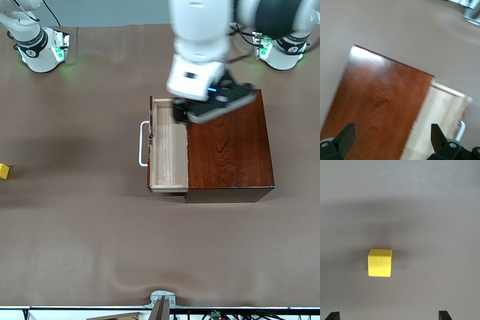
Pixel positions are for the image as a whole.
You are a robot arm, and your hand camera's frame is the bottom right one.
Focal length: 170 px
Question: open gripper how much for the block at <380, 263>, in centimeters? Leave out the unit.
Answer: 5.3

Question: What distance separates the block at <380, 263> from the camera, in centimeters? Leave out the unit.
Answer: 36.3

